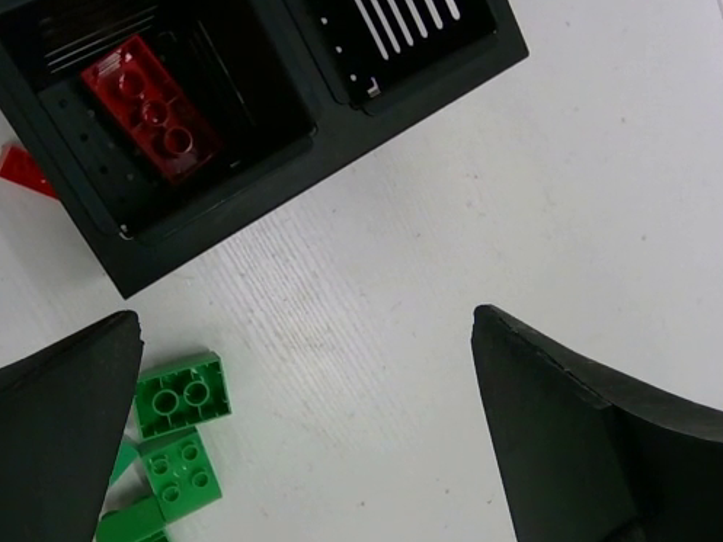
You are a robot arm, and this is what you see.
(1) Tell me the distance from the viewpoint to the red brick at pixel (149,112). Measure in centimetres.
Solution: About 26.5 centimetres.
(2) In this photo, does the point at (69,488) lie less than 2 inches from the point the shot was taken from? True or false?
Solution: False.
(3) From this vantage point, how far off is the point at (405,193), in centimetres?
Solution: About 36.7 centimetres.
